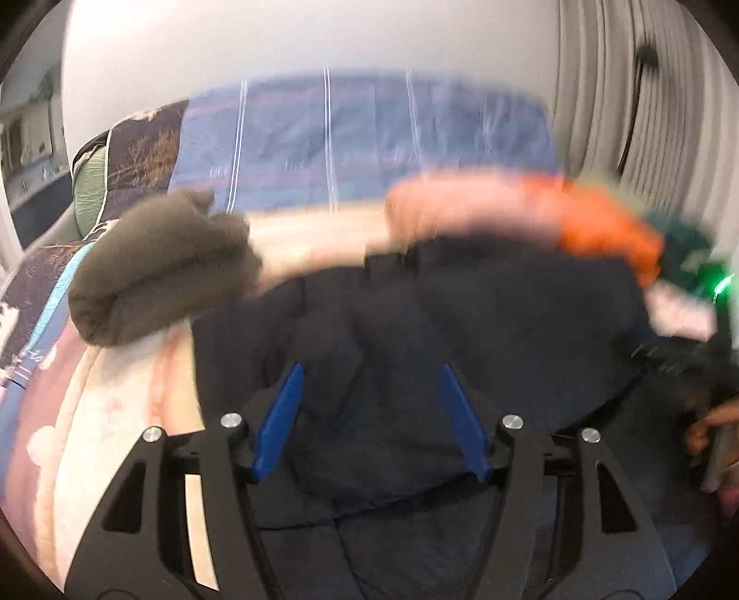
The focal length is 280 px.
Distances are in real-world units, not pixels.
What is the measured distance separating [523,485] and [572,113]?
72.39 inches

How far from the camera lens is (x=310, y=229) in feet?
2.000

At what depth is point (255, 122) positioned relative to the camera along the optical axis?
0.811 meters

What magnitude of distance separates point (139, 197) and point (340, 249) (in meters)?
0.885

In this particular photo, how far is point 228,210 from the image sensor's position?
2.496 feet

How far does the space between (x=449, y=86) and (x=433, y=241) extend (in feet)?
3.462

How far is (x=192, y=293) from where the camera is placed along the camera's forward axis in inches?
11.03

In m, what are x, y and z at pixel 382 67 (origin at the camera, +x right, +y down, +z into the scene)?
(0.057, -0.949, 0.907)

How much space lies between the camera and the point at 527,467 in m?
0.052

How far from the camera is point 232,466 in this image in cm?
5.4

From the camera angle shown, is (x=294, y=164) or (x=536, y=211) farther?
(x=294, y=164)

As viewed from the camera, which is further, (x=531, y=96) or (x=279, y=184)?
(x=531, y=96)

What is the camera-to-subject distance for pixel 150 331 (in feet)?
0.865

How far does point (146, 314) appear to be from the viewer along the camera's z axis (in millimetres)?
257

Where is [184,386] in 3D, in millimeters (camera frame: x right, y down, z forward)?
(-169, 86, 211)

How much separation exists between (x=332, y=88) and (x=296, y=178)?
40.3 cm

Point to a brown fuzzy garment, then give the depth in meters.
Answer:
(157, 263), 0.247 meters

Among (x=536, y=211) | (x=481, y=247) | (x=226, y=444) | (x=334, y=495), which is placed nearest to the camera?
(x=226, y=444)
